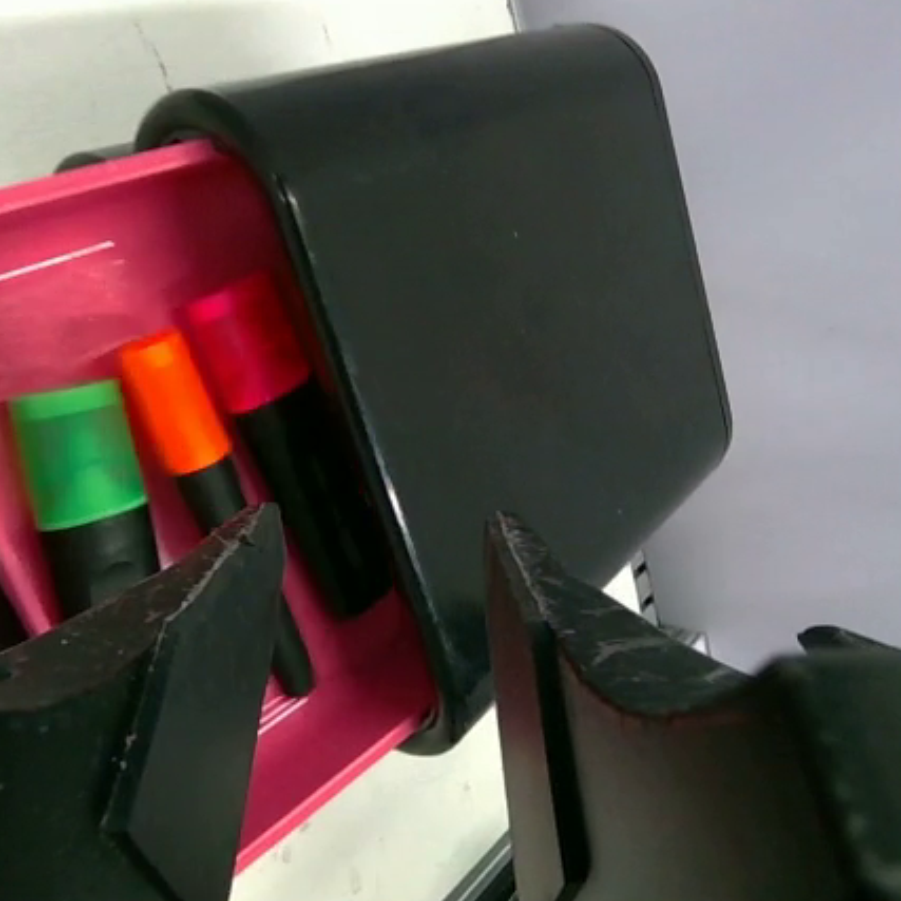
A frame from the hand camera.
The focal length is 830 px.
The approach depth from the fingertips to the pink cap at (245, 340) is about 82 mm.
The approach depth from the fingertips to the orange cap at (180, 416) is about 58 mm.
The approach depth from the fingertips to the green-capped highlighter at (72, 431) is about 41 mm.
To bring the tool in line with the pink cap at (245, 340), nudge it left.
